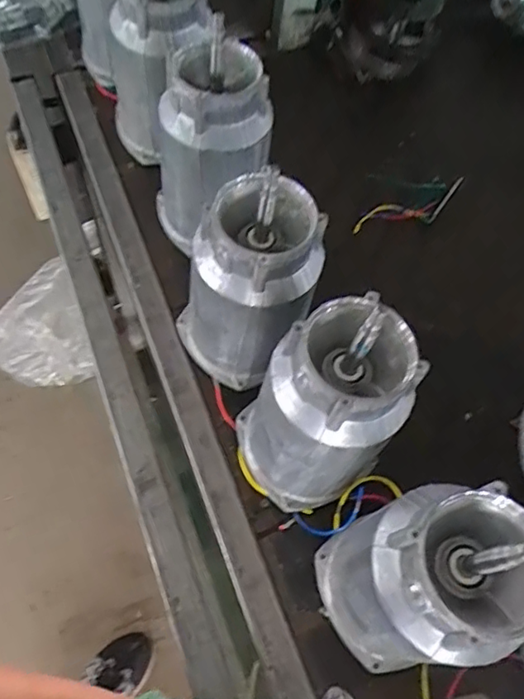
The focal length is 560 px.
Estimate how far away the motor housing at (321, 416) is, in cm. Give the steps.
Endpoints: (395, 310), (262, 493)
Actual size ≈ 19.9 cm
Size in the image = sqrt((395 - 262)^2 + (493 - 310)^2) = 226 px
Depth = focal length * actual size / size in the image = 560 * 19.9 / 226 = 49.3 cm
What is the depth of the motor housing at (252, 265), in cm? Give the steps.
Endpoints: (284, 175), (215, 380)
Actual size ≈ 21.2 cm
Size in the image = sqrt((284 - 215)^2 + (380 - 175)^2) = 216 px
Depth = focal length * actual size / size in the image = 560 * 21.2 / 216 = 55.0 cm
